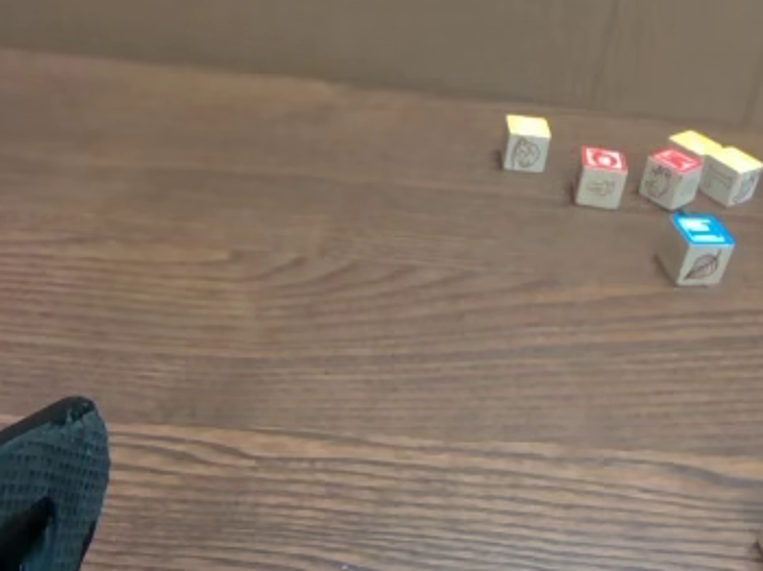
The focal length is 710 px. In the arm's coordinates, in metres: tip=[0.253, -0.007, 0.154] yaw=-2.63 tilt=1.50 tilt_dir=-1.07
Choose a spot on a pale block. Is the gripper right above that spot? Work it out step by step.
Pale block: pixel (602, 162)
Spot straight below the gripper: below the image
Offset right in the image ≈ 0.111 m
Offset up in the image ≈ 0.357 m
Image right, in the arm's axes = (cos(yaw), sin(yaw)) = (cos(-2.63), sin(-2.63)) = (-0.872, -0.490)
Image up, in the arm's axes = (-sin(yaw), cos(yaw)) = (0.490, -0.872)
Move = offset right × image right + offset up × image up = 0.111 × (-0.872, -0.490) + 0.357 × (0.490, -0.872) = (0.078, -0.366) m
Goal = tip + move = (0.253, -0.007) + (0.078, -0.366) = (0.331, -0.373) m
Length of the move = √(0.078² + (-0.366)²) = 0.374 m
Lined up (within 0.02 m)? 0.374 ≥ 0.02, so no
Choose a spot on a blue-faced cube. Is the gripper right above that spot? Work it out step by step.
Blue-faced cube: pixel (694, 251)
Spot straight below the gripper: below the image
Offset right in the image ≈ 0.153 m
Offset up in the image ≈ 0.270 m
Image right, in the arm's axes = (cos(yaw), sin(yaw)) = (cos(-2.63), sin(-2.63)) = (-0.872, -0.490)
Image up, in the arm's axes = (-sin(yaw), cos(yaw)) = (0.490, -0.872)
Move = offset right × image right + offset up × image up = 0.153 × (-0.872, -0.490) + 0.270 × (0.490, -0.872) = (-0.001, -0.310) m
Goal = tip + move = (0.253, -0.007) + (-0.001, -0.310) = (0.252, -0.317) m
Length of the move = √((-0.001)² + (-0.310)²) = 0.310 m
Lined up (within 0.02 m)? 0.310 ≥ 0.02, so no
